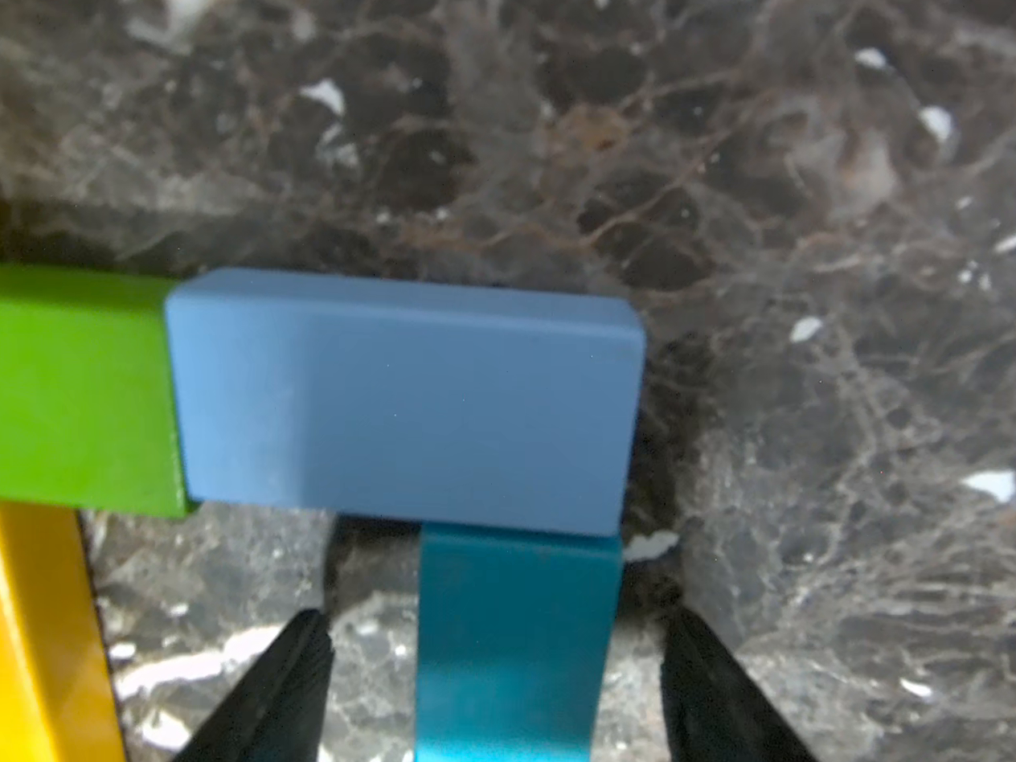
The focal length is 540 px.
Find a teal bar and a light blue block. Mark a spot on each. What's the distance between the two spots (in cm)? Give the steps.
Teal bar: pixel (514, 660), depth ≈ 8.4 cm
Light blue block: pixel (403, 399), depth ≈ 7.1 cm
Offset across the image ≈ 4.3 cm
Depth offset = 8.4 - 7.1 = 1.3 cm
Distance = √(offset across the image² + depth offset²) = √(4.3² + 1.3²) = 4.5 cm
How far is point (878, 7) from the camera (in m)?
0.07
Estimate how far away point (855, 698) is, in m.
0.10
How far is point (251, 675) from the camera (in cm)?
7.6
